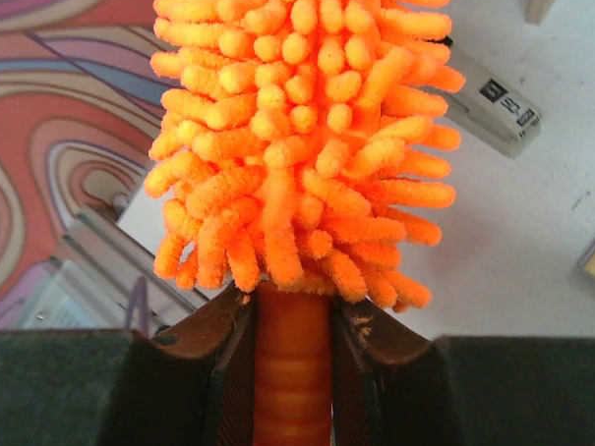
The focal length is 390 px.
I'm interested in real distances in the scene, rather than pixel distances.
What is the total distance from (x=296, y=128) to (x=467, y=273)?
0.753 ft

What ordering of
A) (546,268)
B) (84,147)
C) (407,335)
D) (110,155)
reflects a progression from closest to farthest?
1. (407,335)
2. (546,268)
3. (84,147)
4. (110,155)

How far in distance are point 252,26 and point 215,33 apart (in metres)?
0.013

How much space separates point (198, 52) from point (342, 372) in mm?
98

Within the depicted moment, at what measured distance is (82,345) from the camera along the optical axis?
0.034 metres

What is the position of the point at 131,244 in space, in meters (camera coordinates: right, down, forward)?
(-0.180, 0.023, 0.422)

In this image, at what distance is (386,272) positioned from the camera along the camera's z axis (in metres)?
0.118

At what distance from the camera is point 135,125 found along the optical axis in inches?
18.58

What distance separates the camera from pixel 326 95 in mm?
109

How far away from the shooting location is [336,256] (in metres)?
0.108

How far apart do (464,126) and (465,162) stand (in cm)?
3.2

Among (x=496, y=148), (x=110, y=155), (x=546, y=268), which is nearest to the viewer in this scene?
(x=546, y=268)

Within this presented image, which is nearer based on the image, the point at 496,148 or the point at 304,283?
the point at 304,283

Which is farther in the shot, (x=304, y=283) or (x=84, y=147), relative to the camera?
(x=84, y=147)

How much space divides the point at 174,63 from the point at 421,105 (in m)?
0.077

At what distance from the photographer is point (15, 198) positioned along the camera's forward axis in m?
0.405

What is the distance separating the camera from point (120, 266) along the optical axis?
1.374ft

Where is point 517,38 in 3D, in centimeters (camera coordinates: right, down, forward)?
(18.4, -15.4, 32.2)

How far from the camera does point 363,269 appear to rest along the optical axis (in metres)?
0.116

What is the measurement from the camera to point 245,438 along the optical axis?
0.298 feet

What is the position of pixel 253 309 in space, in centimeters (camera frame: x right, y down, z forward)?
(-1.2, 2.3, 10.2)

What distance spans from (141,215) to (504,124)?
359 mm

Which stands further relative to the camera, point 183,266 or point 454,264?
point 454,264
